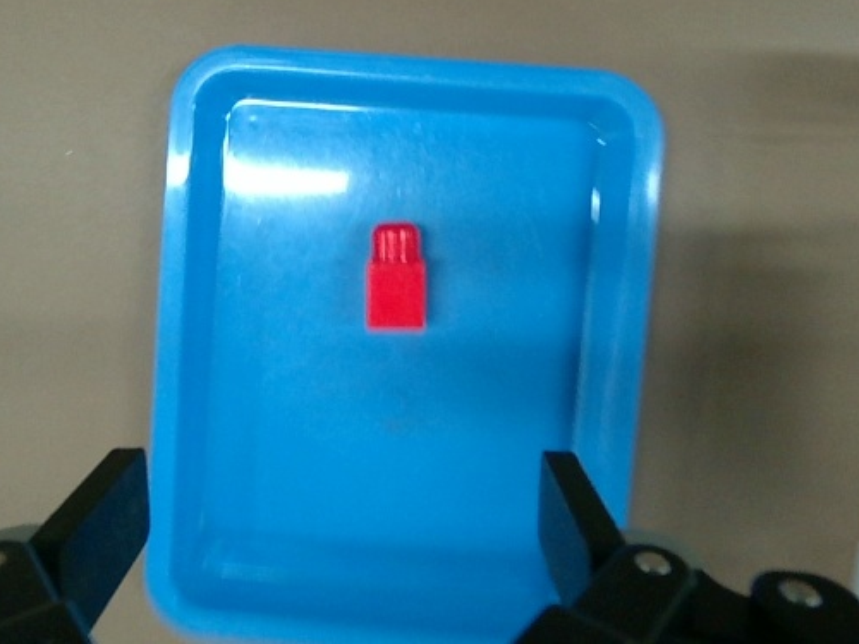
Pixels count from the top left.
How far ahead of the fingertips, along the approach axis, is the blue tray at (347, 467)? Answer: 225 millimetres
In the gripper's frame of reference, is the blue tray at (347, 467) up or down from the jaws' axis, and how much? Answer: 94 millimetres down
